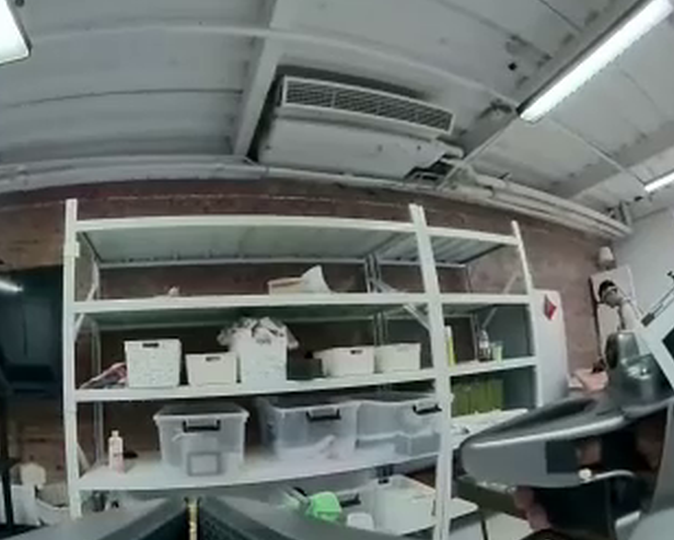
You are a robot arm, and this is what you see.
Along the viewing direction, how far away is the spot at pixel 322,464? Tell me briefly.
About 4.9 ft from the camera.

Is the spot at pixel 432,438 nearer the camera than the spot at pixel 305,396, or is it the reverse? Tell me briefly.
The spot at pixel 432,438.

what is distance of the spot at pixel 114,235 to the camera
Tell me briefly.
Roughly 4.8 ft from the viewpoint.

